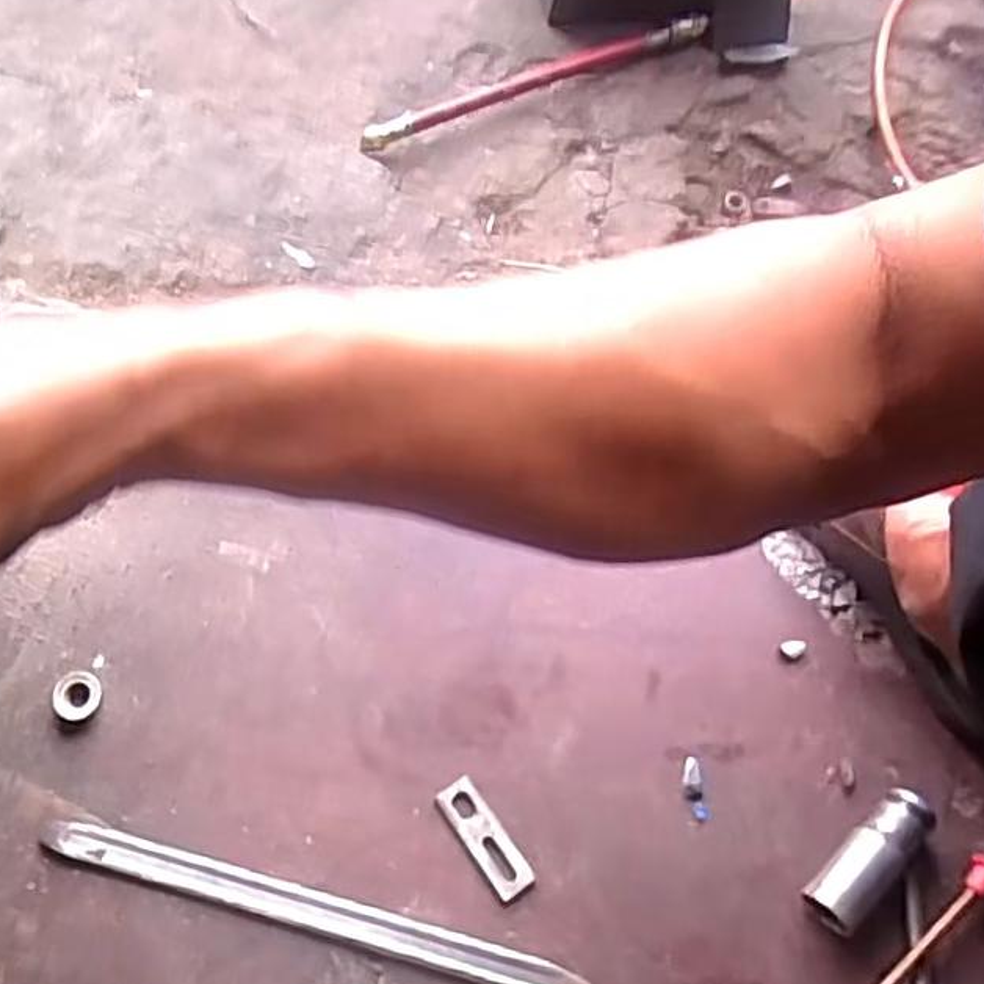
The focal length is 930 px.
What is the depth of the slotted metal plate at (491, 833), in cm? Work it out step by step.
Edges: (448, 786), (522, 896)
Real size ≈ 7.1 cm
Size in the image = √((522 − 448)² + (896 − 786)²) = 133 px
Distance = focal length × real size ÷ size in the image = 930 × 7.1 ÷ 133 = 49.6 cm
